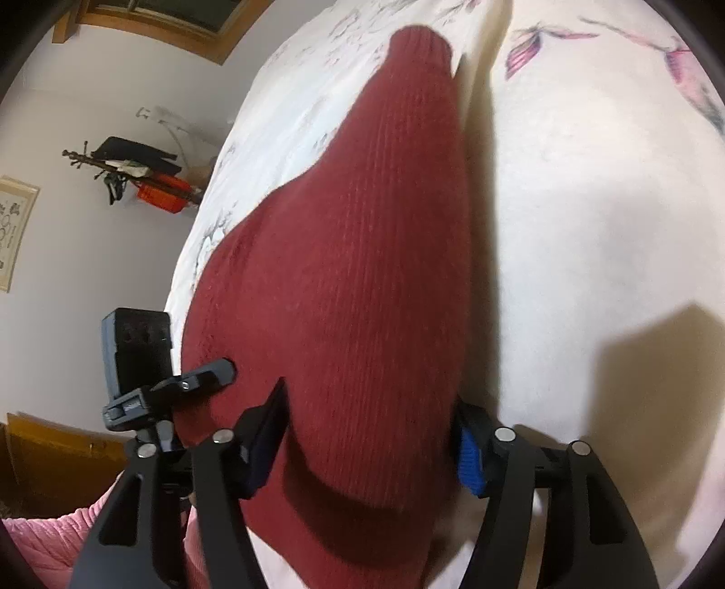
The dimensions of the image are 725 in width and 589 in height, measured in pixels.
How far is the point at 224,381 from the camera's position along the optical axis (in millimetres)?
162

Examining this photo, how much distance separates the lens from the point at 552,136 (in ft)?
0.291

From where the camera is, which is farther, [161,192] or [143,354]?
[161,192]

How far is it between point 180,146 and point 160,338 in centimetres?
272.8

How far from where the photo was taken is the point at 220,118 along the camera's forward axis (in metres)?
1.876

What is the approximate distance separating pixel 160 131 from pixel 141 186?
684 millimetres

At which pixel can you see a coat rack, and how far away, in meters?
(156, 183), 1.568 meters

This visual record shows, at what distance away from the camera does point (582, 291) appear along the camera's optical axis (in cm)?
8.1

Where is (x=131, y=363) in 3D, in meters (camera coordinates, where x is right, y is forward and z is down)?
(-0.171, 0.150, 0.040)

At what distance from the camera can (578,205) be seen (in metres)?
0.083

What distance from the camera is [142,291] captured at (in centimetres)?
169.0

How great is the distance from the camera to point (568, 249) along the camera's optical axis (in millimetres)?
86

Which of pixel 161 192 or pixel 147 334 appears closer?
pixel 147 334

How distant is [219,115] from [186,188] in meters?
0.803

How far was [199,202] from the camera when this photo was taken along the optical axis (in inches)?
75.36

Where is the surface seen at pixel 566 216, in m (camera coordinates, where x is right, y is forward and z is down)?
(0.083, 0.087, -0.038)

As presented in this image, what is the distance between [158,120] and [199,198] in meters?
1.005

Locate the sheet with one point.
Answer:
(589, 227)
